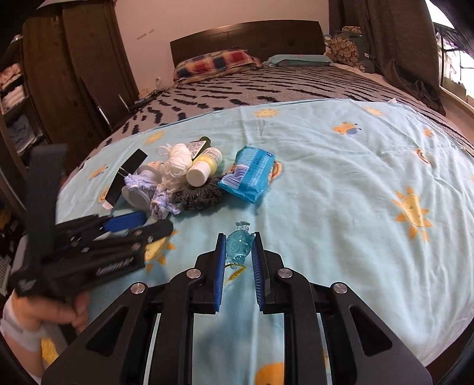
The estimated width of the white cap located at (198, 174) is two centimetres.
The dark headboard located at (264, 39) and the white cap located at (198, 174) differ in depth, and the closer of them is the white cap.
